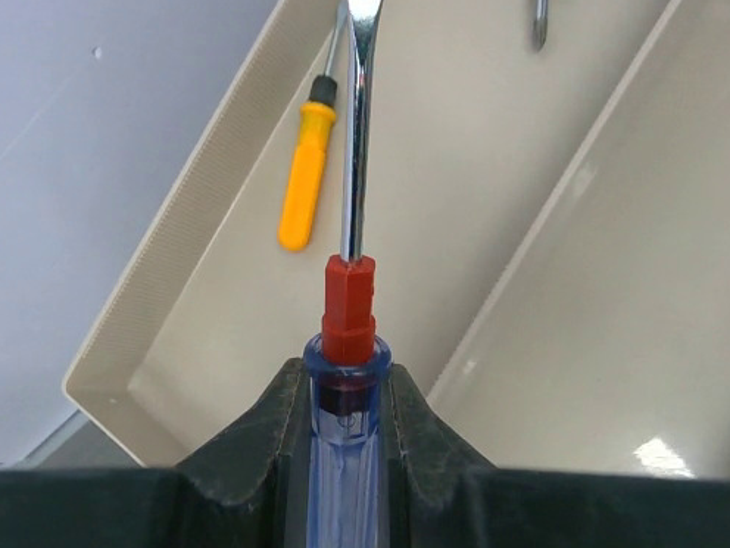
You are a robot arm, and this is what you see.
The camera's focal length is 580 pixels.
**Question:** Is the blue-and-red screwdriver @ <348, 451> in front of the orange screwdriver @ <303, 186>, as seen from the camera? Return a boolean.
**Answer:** True

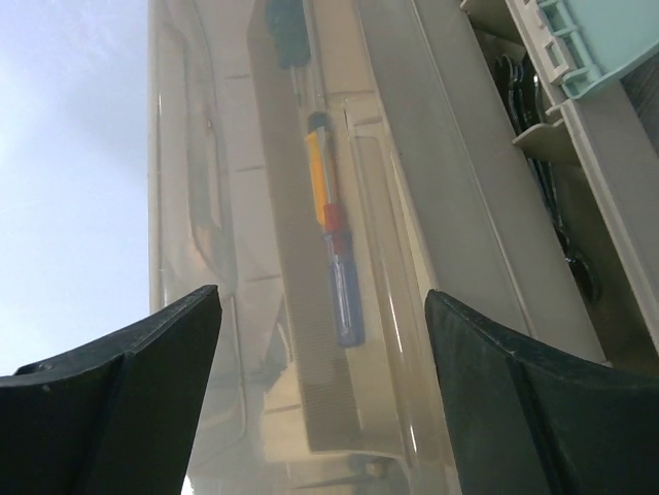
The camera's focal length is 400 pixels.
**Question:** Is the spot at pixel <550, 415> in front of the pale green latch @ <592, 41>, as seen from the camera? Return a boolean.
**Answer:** True

